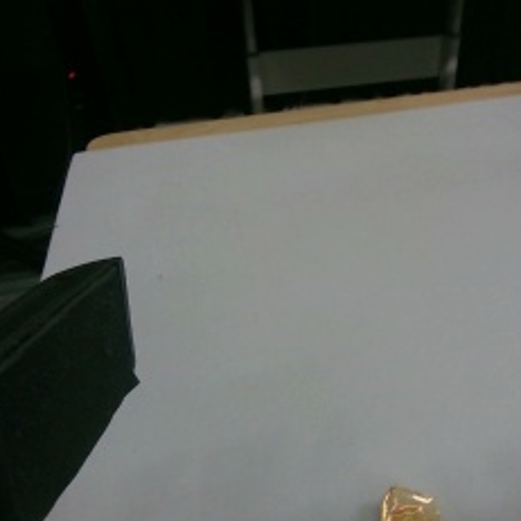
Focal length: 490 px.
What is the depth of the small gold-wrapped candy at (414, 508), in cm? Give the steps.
Physical size ≈ 1.8 cm
Edges: (382, 508), (436, 508)
Size in the image = 436 − 382 = 54 px
Distance = focal length × physical size / size in the image = 490 × 1.8 / 54 = 16.3 cm
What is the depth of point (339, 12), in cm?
165.1
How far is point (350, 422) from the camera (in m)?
0.198
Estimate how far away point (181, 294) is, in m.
0.269
